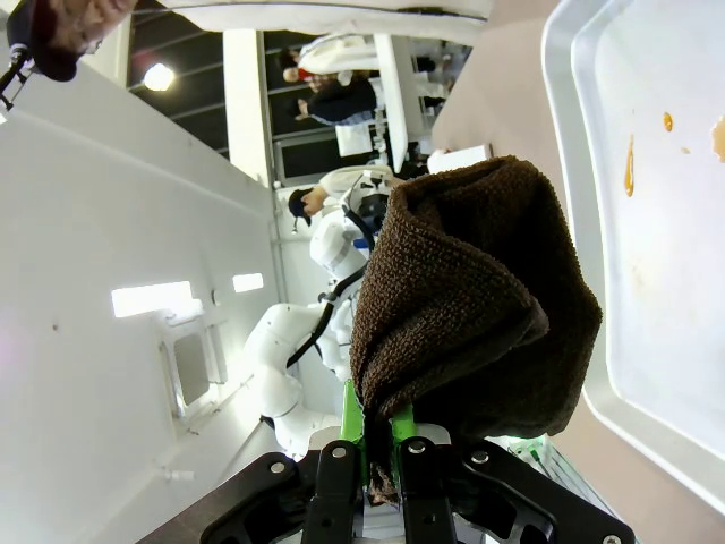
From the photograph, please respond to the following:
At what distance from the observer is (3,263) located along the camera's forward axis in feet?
4.36

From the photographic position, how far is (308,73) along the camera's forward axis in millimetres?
3827

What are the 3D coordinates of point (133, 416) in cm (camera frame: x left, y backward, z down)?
(137.7, -214.3, 82.3)

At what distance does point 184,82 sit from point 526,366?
6.19 meters

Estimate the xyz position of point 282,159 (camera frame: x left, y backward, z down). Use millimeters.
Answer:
(1109, -5606, -1706)

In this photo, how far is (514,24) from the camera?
41.1 centimetres

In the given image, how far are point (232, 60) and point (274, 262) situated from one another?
2980 millimetres

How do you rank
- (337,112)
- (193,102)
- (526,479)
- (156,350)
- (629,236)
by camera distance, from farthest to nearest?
(193,102), (337,112), (156,350), (629,236), (526,479)

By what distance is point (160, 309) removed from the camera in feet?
8.89

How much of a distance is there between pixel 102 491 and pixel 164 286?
1.58 meters

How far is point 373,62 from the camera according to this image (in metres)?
3.29

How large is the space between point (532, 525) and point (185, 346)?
3260 mm

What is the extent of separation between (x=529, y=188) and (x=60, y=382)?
2.18m

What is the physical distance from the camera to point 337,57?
3.28 metres

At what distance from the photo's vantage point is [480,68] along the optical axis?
22.44 inches

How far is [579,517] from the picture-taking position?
71 millimetres

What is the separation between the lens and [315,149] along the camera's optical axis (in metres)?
5.61

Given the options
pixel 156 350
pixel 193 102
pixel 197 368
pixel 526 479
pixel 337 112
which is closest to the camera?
pixel 526 479

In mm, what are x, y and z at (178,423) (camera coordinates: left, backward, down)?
(1302, -2632, 1019)

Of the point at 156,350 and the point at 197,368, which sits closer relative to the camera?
the point at 156,350

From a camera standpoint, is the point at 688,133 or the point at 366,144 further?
the point at 366,144

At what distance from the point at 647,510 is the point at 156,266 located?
3052mm

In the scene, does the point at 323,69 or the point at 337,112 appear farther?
the point at 337,112
